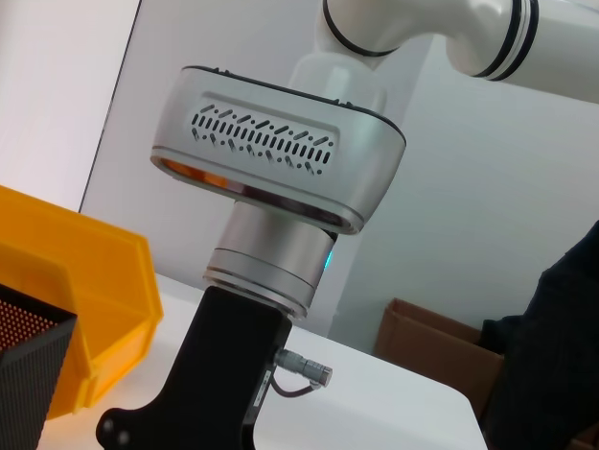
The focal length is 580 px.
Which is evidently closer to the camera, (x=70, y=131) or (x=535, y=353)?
(x=70, y=131)

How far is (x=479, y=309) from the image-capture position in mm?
2543

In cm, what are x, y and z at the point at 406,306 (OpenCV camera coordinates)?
(46.6, 35.4, 254.0)

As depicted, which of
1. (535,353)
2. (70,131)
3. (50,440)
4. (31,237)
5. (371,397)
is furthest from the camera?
(535,353)

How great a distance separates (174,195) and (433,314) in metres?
1.92

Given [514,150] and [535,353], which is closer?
[535,353]

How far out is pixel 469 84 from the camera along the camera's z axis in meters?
2.41

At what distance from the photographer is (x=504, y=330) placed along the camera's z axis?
8.029 feet

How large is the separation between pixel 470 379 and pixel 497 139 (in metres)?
0.98

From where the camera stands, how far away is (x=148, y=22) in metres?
0.81

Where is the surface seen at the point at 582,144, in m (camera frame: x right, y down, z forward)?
(1.151, -0.328, 2.412)

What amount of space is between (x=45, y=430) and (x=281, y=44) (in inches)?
22.57

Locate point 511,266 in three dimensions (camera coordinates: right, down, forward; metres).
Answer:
(0.902, 0.176, 2.510)

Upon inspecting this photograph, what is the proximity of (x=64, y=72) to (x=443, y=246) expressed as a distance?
2.05 m

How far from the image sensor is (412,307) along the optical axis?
2.54 meters

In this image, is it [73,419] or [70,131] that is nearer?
[73,419]

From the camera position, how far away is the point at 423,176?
248.5cm

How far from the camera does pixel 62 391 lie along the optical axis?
36.9 cm

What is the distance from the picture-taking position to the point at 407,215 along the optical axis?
2.52 meters

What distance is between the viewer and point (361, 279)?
2.56 meters

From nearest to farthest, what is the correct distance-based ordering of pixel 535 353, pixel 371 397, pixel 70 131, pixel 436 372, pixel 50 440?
pixel 50 440, pixel 371 397, pixel 70 131, pixel 535 353, pixel 436 372

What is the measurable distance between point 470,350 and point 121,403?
208.4 centimetres

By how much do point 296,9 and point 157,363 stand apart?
501 mm
